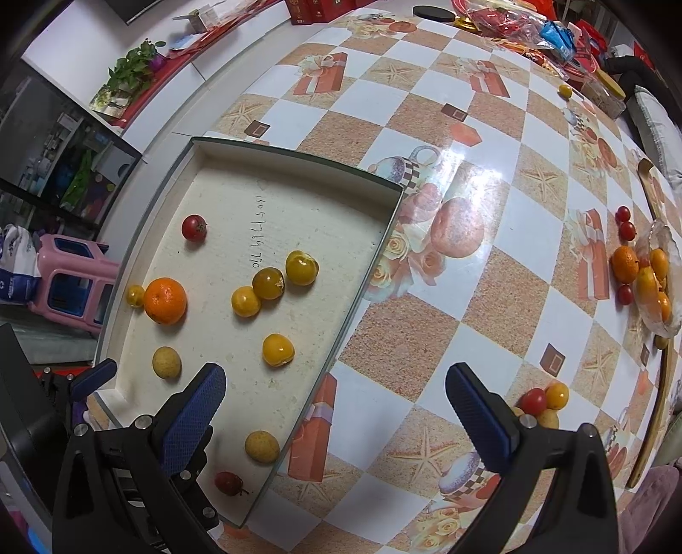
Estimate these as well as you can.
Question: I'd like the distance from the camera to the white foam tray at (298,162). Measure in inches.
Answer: About 7.2 inches.

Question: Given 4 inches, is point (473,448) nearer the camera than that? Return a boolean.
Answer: False

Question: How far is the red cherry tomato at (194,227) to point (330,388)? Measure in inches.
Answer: Approximately 6.6 inches.

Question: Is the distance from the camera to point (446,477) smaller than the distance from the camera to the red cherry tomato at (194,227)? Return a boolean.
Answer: True

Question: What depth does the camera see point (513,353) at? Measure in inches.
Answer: It's about 6.2 inches away.

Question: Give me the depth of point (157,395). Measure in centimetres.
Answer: It's about 19.5 centimetres away.

